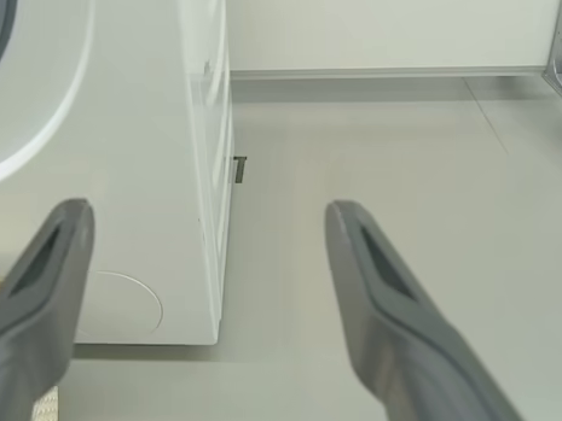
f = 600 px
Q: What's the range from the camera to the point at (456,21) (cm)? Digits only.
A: 103.2
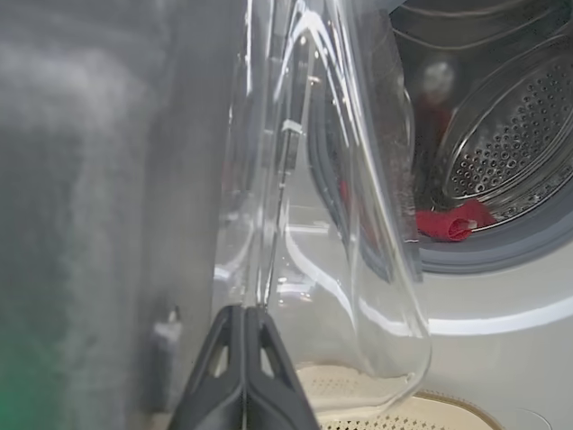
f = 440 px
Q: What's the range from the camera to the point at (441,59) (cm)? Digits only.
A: 69.0
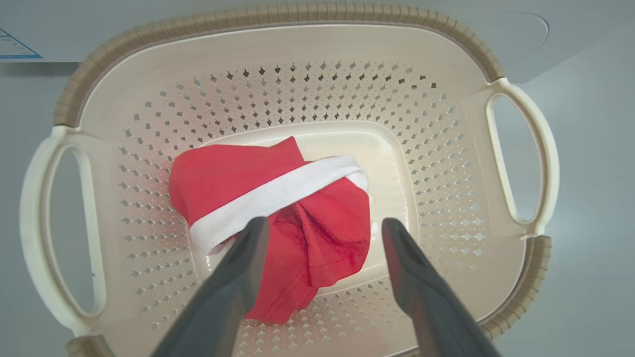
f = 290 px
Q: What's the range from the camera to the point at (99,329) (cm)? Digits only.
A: 16.0
